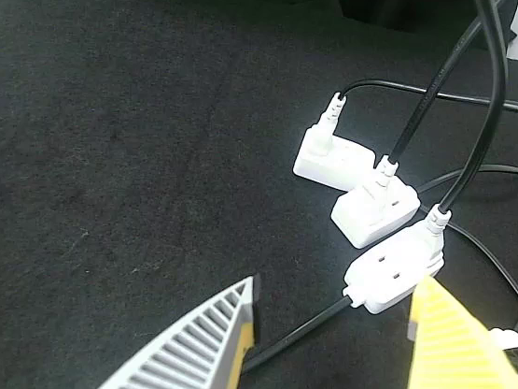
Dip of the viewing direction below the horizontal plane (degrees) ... 52
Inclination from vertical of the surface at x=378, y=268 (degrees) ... 76
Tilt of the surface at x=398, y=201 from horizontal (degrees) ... 19
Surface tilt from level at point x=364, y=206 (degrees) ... 29
